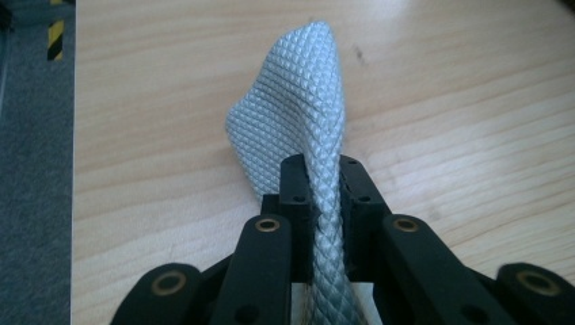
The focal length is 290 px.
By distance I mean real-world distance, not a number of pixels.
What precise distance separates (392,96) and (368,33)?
0.049 metres

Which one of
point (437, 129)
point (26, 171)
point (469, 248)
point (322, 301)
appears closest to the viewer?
point (322, 301)

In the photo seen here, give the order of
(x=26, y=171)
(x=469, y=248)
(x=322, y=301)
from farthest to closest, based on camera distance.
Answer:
(x=26, y=171), (x=469, y=248), (x=322, y=301)

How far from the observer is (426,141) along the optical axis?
6.00 inches

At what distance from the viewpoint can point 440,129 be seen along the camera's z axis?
6.10 inches

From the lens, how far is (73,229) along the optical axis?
13.7 centimetres

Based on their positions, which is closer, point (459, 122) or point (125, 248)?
point (125, 248)

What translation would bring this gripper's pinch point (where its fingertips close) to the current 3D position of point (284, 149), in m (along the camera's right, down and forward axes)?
(-0.012, -0.011, -0.004)

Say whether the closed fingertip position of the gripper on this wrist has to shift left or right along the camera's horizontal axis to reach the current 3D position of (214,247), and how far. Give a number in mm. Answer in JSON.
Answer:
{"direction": "left", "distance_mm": 43}

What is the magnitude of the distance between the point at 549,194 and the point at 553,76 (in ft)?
0.247

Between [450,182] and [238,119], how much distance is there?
10.7cm

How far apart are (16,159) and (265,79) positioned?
102.0 centimetres

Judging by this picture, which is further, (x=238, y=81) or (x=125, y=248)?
(x=238, y=81)

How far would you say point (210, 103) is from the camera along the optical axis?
16.5 centimetres

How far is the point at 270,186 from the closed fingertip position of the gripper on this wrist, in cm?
1.9

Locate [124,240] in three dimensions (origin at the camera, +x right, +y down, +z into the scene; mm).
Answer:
(-75, 36, 135)

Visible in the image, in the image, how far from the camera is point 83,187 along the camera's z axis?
146 mm

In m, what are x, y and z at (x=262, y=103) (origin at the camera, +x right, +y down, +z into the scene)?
(-0.009, -0.021, 0.106)

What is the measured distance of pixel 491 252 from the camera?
130 millimetres

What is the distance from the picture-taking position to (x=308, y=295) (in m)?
0.081

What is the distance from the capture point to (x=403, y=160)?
14.8 centimetres

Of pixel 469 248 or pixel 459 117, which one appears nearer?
pixel 469 248

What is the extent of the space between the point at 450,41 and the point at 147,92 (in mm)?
185

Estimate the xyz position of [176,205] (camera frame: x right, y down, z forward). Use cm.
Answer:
(-5.3, 2.1, 14.1)

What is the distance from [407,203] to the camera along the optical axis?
0.457ft

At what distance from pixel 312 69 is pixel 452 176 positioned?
0.320ft

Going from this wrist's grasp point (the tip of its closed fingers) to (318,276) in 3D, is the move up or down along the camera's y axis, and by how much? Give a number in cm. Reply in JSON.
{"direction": "down", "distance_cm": 2.4}
